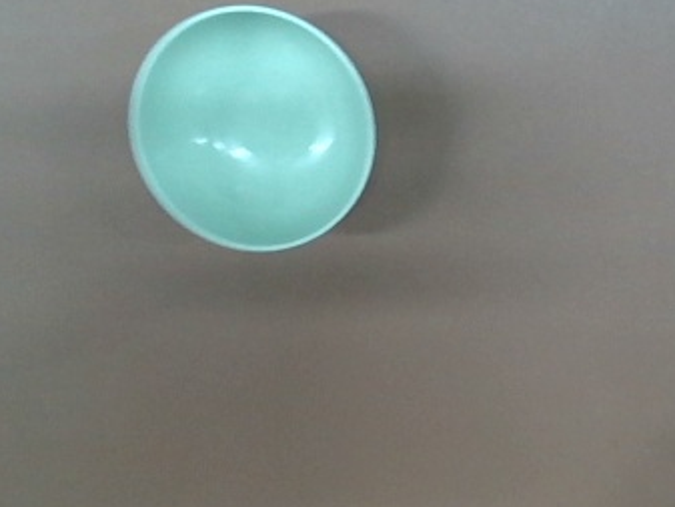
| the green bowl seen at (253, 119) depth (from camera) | 46.7 centimeters |
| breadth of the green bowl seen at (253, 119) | 13.5 centimeters |
